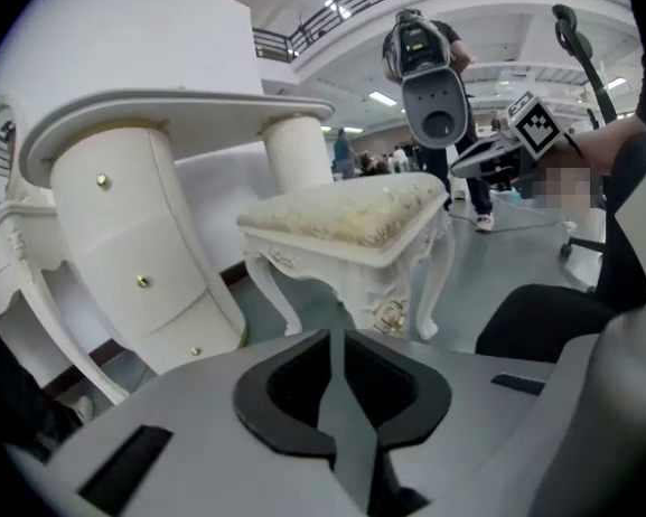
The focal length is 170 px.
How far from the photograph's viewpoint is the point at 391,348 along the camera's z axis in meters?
0.076

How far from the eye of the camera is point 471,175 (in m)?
0.191

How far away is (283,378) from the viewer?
2.53 inches

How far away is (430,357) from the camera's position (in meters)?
0.062

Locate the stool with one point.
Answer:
(353, 214)

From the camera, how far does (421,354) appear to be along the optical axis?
66 mm

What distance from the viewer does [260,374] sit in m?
0.060

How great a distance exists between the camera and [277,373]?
6.2 centimetres
